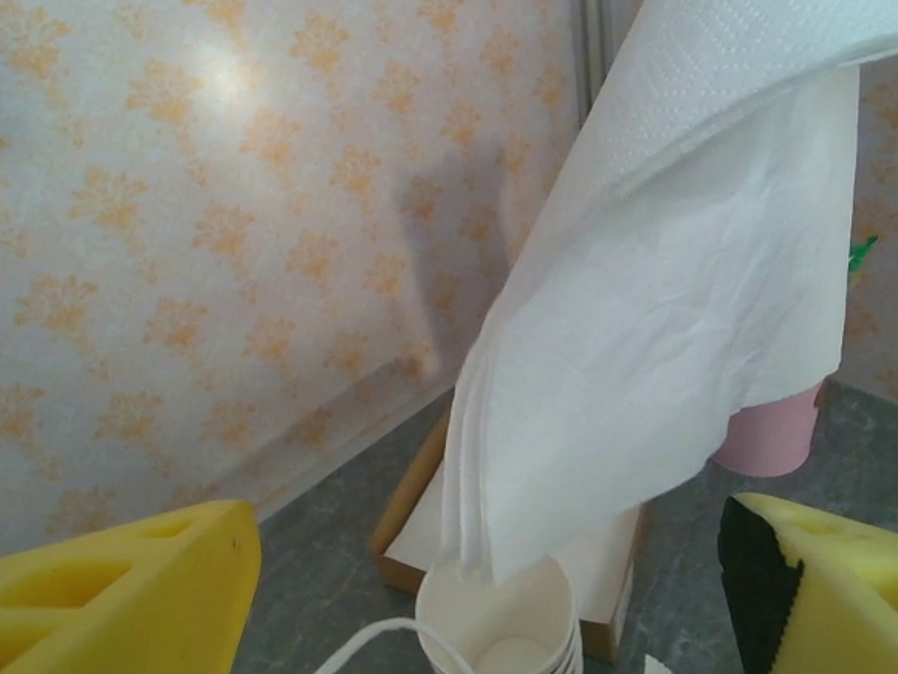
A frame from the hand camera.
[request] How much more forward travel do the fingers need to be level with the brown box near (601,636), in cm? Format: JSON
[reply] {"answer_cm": 22.6}
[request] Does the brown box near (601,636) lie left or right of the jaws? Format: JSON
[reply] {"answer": "right"}
